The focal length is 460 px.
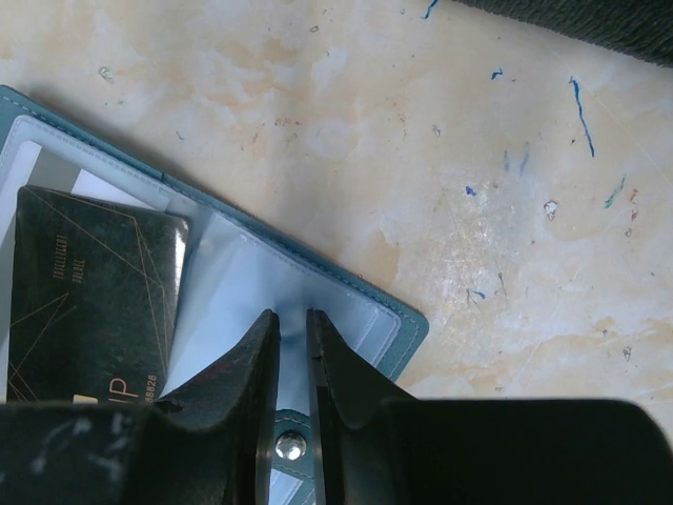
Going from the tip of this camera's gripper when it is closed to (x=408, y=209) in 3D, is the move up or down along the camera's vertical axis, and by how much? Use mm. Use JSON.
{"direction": "up", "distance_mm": 35}

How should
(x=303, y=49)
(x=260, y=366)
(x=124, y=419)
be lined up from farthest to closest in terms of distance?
1. (x=303, y=49)
2. (x=260, y=366)
3. (x=124, y=419)

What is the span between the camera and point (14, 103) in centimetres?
13.5

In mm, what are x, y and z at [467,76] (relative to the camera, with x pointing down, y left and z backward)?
(-53, -39, -140)

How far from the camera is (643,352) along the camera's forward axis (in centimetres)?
15.7

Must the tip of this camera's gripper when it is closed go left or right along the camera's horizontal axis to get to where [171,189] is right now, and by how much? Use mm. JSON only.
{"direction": "left", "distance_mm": 40}

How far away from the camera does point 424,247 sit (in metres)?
0.151

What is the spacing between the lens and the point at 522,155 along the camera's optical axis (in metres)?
0.145

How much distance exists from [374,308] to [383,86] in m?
0.071

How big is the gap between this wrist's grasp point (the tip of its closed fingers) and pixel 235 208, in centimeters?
4.1

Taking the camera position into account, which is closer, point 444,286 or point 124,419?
point 124,419

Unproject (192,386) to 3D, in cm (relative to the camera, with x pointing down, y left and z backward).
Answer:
(2.5, 2.7, -8.3)

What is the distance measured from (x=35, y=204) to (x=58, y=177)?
11mm

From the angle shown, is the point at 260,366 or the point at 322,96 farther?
the point at 322,96

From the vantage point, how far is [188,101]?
0.143m

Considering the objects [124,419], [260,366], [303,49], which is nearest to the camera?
[124,419]

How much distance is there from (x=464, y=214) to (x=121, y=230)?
10.9 cm

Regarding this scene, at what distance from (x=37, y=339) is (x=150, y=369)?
0.039 m

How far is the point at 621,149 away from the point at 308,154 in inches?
3.78

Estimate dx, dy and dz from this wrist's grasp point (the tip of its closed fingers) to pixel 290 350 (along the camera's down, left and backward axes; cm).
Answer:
(1.2, 0.2, -0.6)

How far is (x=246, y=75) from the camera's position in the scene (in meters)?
0.141

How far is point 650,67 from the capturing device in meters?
0.139

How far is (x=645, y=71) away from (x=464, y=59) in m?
0.053

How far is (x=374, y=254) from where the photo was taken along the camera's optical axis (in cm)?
15.2

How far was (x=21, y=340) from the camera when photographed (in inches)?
5.73

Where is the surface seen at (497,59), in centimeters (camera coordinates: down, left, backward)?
(-5.8, -4.8, -13.9)
